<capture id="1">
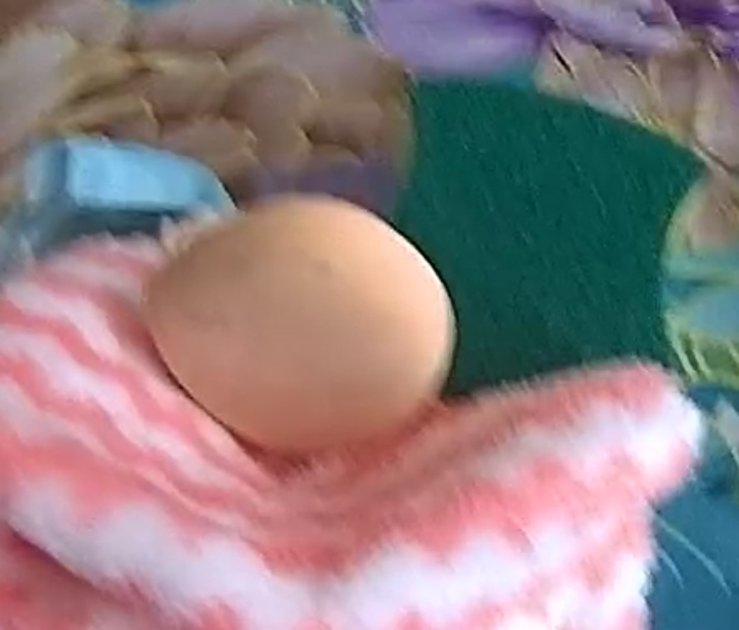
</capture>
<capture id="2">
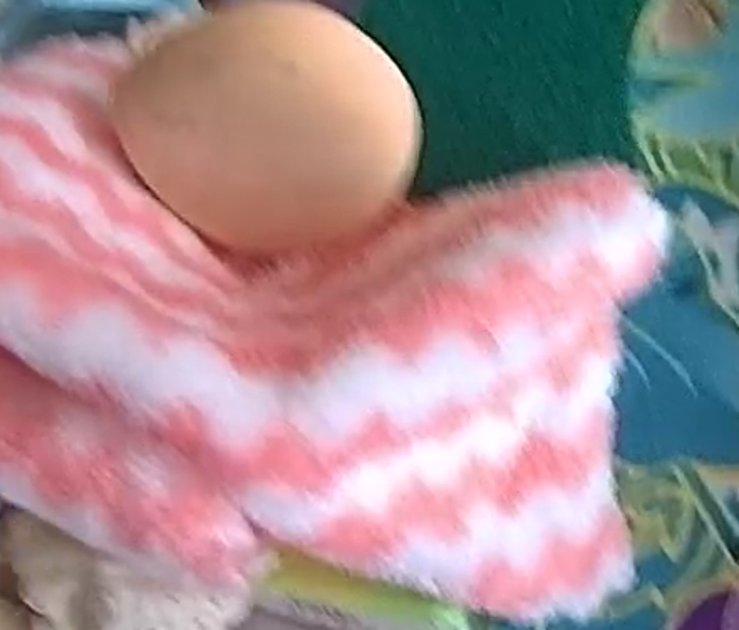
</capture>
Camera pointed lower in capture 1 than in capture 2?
no

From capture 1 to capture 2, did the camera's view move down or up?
down

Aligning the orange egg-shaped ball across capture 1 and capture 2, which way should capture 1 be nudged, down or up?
up

